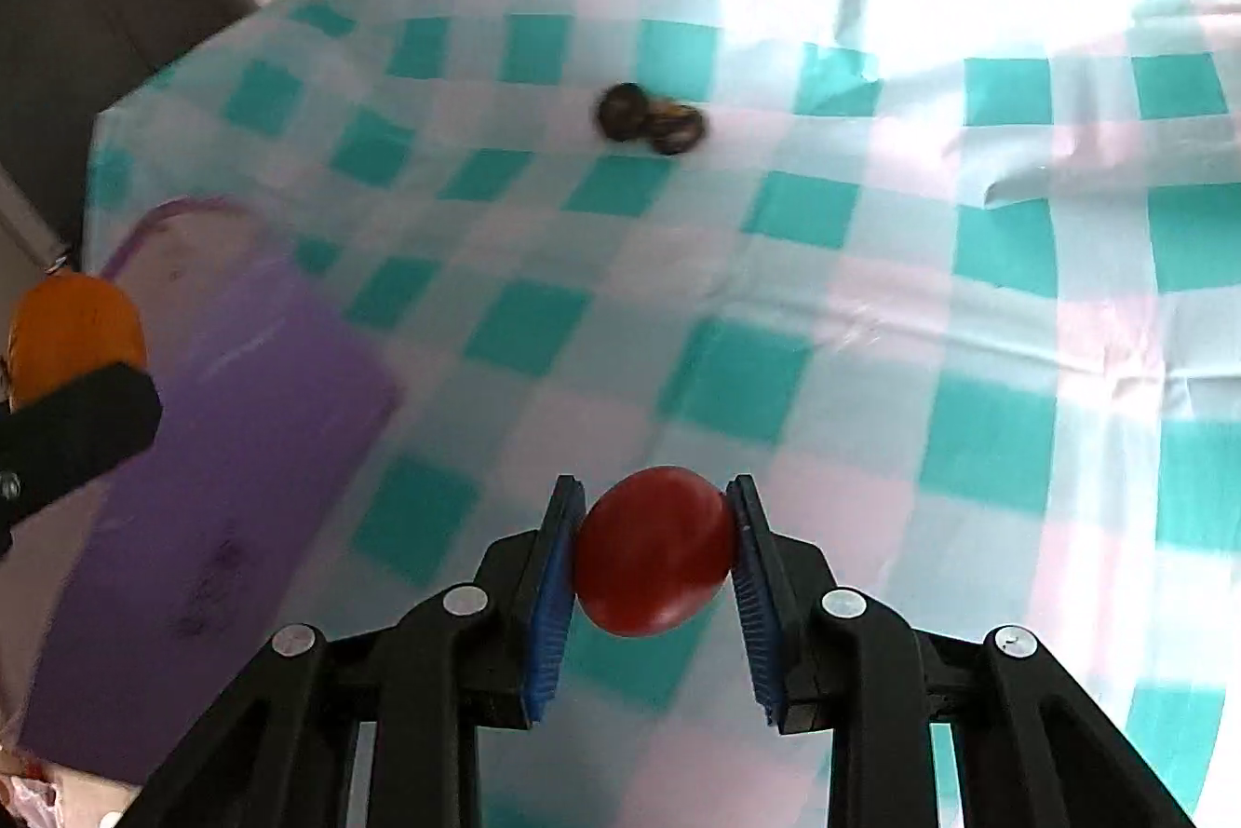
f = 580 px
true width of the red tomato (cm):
3
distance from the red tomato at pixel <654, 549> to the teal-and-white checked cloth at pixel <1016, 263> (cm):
24
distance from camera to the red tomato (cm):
10
